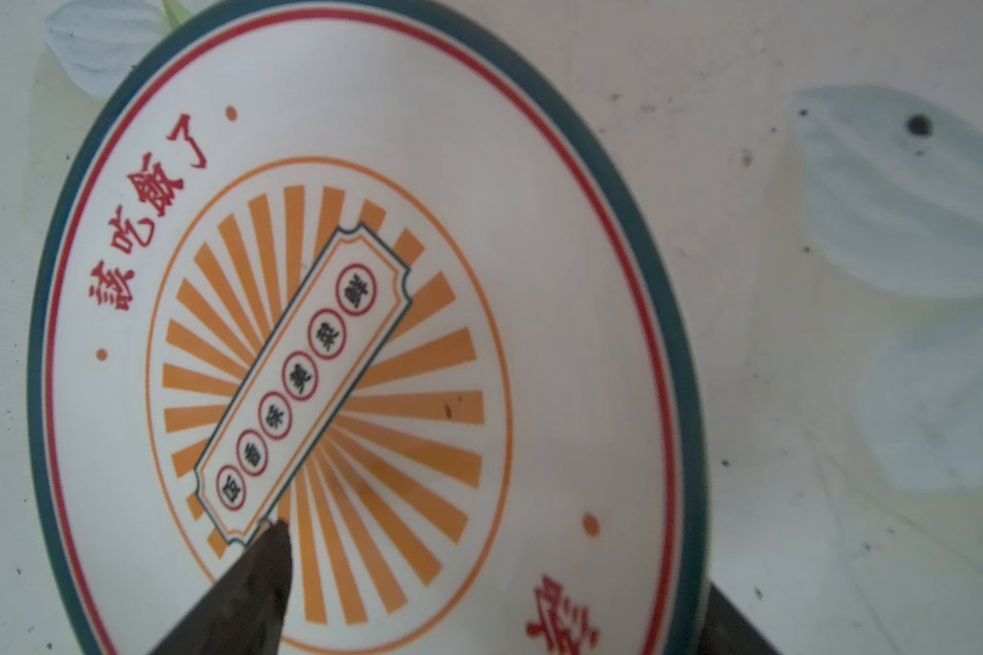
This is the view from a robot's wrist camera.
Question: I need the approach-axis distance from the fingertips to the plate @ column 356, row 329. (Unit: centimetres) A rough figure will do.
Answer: Looks like 4 cm.

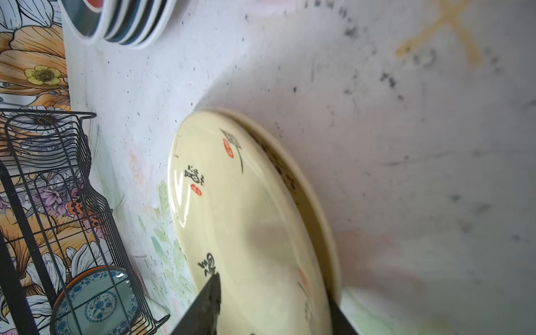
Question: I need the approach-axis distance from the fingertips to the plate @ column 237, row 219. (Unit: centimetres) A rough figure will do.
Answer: Looks like 3 cm.

